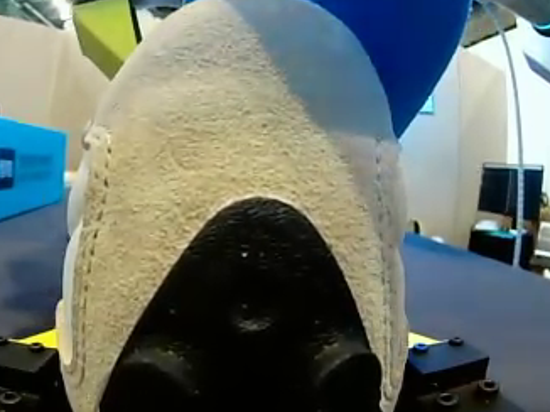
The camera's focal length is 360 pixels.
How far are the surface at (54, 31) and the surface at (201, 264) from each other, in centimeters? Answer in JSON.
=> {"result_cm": 299.7}
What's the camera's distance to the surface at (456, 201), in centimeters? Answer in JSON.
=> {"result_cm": 237.6}
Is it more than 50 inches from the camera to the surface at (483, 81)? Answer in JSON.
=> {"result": true}
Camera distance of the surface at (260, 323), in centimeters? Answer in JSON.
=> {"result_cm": 6.1}
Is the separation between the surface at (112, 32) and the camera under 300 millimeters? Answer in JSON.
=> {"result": true}
